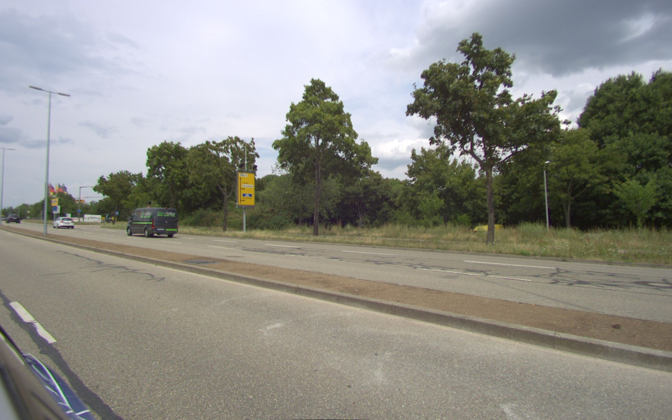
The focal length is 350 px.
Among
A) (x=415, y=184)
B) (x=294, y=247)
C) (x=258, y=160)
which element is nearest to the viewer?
(x=294, y=247)

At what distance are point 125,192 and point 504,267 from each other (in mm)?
62216

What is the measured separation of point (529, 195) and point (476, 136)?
25917mm

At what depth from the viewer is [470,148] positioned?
17306mm

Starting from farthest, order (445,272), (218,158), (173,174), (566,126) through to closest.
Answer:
(173,174) → (218,158) → (566,126) → (445,272)

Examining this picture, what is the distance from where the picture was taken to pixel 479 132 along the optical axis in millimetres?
17733

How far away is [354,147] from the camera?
24402 millimetres

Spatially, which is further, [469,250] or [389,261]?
[469,250]

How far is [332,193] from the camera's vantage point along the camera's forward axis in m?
40.6

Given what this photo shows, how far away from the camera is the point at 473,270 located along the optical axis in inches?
434

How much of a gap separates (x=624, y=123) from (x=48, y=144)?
4653 centimetres

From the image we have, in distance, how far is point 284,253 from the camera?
55.9 feet

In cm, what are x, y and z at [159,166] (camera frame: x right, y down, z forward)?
(-1914, -461, 3894)

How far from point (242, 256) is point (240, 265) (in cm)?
352

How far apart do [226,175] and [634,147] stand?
34276mm

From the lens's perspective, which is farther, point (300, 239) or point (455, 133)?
point (300, 239)

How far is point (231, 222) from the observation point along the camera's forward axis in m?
43.7

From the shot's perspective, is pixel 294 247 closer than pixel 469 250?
No

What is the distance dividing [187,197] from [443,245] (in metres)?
35.7

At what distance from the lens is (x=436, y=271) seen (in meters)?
10.4

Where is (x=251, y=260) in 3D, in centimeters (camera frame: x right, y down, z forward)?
(-298, 190, 1316)

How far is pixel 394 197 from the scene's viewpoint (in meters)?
47.4

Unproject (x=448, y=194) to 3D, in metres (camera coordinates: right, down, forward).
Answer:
(12.93, -1.59, 38.29)
